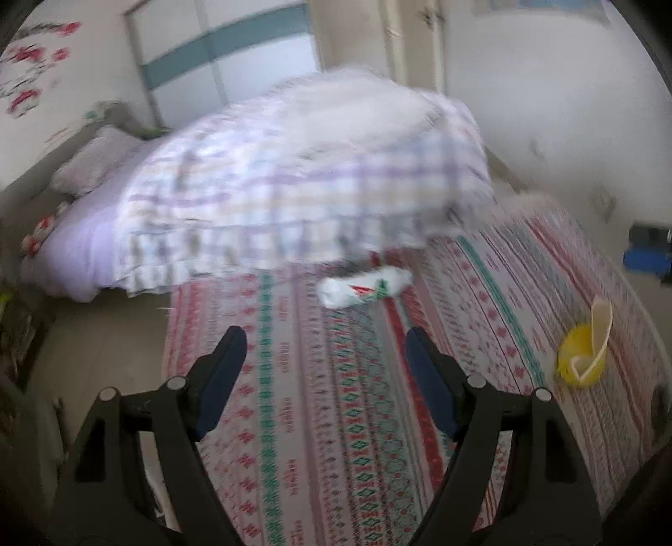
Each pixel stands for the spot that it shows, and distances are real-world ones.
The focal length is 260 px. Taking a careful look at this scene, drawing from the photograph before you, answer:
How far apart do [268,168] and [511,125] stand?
120.5cm

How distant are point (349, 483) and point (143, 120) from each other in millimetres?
2851

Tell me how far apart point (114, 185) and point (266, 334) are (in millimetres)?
1053

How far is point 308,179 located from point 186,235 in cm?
21.0

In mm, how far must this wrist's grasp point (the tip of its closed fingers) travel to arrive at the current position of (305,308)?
211

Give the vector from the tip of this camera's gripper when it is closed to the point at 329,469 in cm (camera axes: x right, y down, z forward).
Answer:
(0.4, 16.6, 6.3)

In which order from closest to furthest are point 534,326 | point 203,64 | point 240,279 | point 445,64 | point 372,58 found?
point 534,326, point 240,279, point 445,64, point 203,64, point 372,58

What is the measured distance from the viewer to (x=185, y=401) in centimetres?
6.6

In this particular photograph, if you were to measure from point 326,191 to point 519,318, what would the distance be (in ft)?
1.008

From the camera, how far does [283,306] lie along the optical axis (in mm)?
343

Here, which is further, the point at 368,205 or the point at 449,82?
the point at 449,82

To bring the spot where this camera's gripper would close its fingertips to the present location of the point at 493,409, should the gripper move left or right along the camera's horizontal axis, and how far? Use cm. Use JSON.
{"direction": "right", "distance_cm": 5.0}

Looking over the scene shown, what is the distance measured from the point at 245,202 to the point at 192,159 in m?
0.185

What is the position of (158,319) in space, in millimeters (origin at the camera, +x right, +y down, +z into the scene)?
(-585, 193, 760)

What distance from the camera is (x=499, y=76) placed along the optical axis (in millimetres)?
792

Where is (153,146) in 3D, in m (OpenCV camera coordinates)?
(-1.078, -0.742, 1.233)

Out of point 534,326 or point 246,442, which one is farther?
point 534,326

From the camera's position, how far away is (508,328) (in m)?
0.261

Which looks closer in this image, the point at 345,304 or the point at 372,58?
the point at 345,304

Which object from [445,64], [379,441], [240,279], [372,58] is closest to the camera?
[379,441]

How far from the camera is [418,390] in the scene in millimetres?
240

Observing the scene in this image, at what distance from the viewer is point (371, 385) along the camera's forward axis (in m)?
0.254

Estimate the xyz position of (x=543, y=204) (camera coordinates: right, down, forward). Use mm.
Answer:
(478, -132, 404)

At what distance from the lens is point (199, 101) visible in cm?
182.9

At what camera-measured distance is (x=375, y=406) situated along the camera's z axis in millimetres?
236

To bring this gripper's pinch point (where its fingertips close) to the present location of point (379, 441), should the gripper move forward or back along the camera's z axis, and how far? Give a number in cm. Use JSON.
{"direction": "forward", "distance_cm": 7.7}

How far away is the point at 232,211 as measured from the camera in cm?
34.9
